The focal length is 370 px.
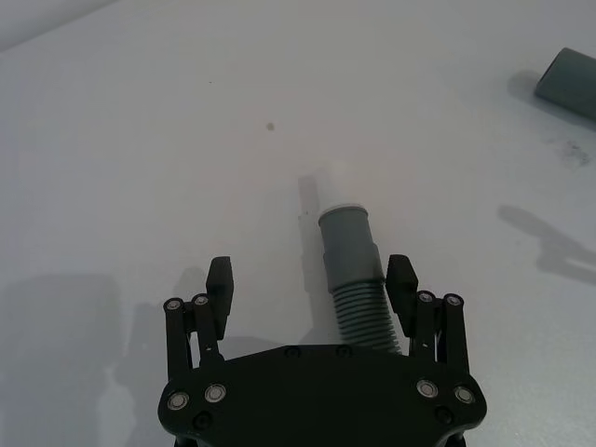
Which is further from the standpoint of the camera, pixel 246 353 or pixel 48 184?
pixel 48 184

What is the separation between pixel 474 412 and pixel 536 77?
0.778 ft

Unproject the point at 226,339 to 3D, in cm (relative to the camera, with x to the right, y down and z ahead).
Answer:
(-3.3, 5.4, 17.3)

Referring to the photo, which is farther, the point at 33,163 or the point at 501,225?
the point at 33,163

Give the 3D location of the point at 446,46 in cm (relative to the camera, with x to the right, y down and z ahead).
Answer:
(10.5, -12.5, 25.4)

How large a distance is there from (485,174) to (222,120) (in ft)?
0.52

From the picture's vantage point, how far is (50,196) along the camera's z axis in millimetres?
208

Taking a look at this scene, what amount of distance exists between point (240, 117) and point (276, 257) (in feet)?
0.31

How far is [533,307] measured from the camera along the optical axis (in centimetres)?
17.3

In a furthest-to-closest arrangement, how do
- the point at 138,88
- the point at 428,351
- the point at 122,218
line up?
the point at 138,88, the point at 122,218, the point at 428,351

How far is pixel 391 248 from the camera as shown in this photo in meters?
0.19

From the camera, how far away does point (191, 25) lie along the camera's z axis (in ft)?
0.88

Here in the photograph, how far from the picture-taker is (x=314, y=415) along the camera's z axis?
0.09 m

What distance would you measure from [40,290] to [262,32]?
0.709 feet

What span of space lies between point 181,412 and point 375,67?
0.23 meters

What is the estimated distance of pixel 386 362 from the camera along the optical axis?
10.6 centimetres

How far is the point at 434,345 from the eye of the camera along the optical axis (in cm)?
12.7

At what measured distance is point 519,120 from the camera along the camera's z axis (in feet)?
0.74

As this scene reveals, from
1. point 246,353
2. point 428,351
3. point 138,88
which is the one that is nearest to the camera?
point 428,351

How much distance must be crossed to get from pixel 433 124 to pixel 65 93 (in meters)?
0.24

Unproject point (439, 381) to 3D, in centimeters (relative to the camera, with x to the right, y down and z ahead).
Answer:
(3.9, 4.4, 10.1)

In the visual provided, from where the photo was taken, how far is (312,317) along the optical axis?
6.94 inches
